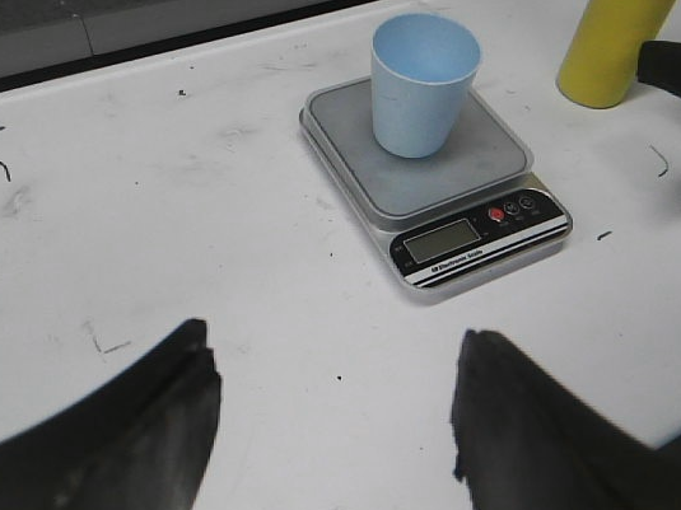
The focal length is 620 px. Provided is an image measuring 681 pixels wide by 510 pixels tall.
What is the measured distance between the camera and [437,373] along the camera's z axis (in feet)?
1.341

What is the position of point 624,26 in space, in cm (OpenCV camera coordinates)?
(23.0, -18.5, 49.7)

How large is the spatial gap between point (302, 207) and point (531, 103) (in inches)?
9.69

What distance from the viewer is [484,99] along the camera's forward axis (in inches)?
20.32

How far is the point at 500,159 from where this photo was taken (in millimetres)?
475

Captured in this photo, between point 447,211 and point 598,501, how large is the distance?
390 mm

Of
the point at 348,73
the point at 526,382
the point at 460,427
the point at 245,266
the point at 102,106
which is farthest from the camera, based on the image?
the point at 348,73

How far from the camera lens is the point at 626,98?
1.905ft

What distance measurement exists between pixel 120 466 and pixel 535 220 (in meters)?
0.423

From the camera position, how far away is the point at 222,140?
0.520 meters

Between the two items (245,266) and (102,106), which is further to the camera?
(102,106)

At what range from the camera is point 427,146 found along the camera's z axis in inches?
17.87

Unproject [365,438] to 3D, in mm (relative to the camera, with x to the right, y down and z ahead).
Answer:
(15, 110, 382)

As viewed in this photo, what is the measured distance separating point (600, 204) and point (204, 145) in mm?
327

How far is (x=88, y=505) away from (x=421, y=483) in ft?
1.066

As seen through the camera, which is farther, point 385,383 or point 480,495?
point 385,383

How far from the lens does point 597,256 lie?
0.472 metres

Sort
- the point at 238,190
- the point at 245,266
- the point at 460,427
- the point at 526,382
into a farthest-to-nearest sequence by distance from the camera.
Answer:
1. the point at 238,190
2. the point at 245,266
3. the point at 460,427
4. the point at 526,382

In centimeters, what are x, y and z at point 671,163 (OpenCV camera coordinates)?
(28.5, -7.9, 53.5)

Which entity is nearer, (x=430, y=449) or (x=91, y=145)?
(x=430, y=449)

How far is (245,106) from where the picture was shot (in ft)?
1.793

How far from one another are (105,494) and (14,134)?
0.512 metres

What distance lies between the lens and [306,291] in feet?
1.440
